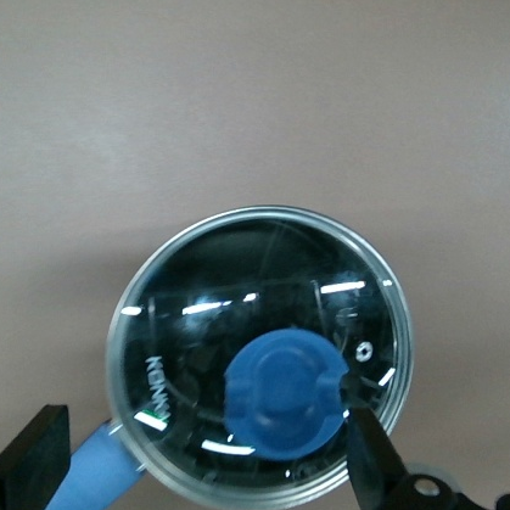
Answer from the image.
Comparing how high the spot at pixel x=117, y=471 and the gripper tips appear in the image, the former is lower.
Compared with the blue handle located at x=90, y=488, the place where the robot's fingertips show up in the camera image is higher.
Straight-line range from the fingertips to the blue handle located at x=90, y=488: 5 inches.
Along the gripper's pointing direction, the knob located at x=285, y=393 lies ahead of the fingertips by 2 inches.
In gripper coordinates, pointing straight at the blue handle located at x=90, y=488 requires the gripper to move down.
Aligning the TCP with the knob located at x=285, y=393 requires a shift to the right.
